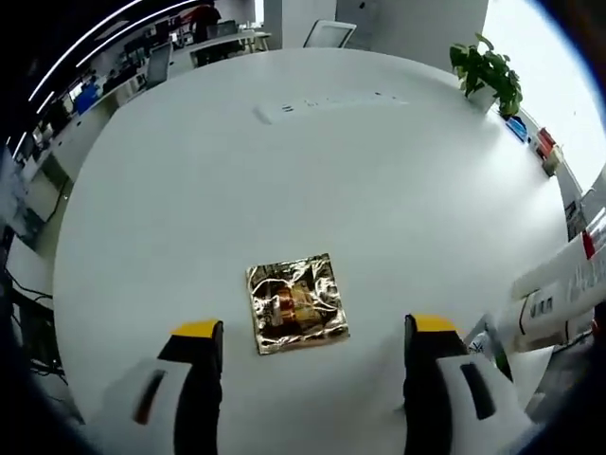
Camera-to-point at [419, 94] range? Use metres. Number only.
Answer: 0.370
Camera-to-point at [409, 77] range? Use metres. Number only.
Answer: 0.462
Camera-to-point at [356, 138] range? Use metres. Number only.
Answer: 0.229
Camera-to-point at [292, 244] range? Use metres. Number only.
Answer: 0.156
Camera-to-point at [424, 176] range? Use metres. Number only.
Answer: 0.203
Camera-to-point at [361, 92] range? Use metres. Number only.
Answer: 0.316
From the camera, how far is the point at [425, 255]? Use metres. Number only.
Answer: 0.154
